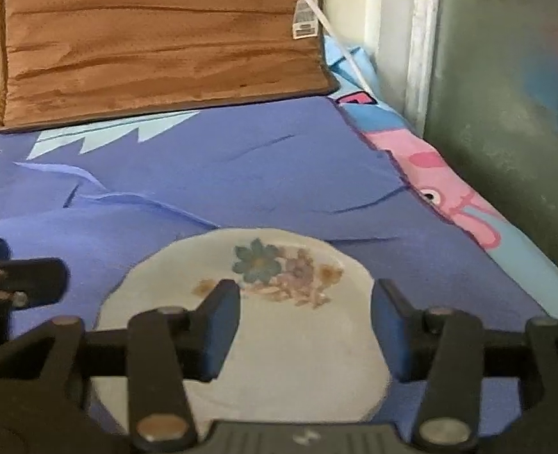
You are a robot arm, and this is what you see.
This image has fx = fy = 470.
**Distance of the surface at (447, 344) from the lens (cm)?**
Maybe 8.0 cm.

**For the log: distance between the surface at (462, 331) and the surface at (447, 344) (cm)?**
The distance is about 0.6 cm.

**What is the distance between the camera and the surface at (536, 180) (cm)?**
The depth is 42.9 cm.

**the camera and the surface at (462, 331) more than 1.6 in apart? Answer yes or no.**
yes

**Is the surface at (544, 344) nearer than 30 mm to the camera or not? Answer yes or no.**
no

